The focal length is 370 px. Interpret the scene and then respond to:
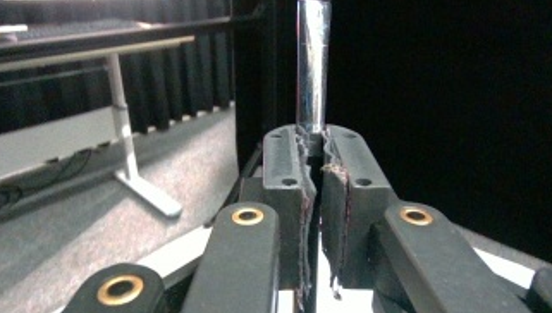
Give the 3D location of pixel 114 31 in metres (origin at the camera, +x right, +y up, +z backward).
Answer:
(-0.436, 0.336, -0.992)

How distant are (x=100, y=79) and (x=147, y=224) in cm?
84.2

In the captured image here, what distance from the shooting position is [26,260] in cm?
134.4

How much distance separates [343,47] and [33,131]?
119.9 centimetres

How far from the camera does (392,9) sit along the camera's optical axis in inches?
43.62

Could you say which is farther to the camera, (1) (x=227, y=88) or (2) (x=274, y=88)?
(1) (x=227, y=88)

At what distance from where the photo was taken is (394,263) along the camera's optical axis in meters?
0.07

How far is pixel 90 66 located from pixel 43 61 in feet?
3.45

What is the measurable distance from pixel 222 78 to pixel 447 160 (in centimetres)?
181.1

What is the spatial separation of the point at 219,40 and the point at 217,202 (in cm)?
126.1

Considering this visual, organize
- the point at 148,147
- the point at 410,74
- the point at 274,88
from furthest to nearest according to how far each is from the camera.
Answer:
1. the point at 148,147
2. the point at 274,88
3. the point at 410,74

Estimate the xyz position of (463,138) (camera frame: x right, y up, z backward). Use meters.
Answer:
(0.551, 0.054, -1.095)

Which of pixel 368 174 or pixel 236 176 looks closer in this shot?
pixel 368 174

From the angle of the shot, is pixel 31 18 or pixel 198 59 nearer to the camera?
pixel 31 18

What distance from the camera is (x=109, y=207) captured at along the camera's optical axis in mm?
1636

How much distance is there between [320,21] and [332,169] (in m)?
0.04

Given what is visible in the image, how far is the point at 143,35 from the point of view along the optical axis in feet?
3.42

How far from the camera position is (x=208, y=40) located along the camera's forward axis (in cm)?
241.0

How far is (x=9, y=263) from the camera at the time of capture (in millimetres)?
1326

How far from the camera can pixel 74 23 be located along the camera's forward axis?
1446mm

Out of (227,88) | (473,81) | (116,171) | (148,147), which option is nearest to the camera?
(473,81)

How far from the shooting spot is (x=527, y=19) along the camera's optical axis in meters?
0.92

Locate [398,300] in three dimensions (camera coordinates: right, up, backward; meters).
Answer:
(0.023, -0.027, -0.072)
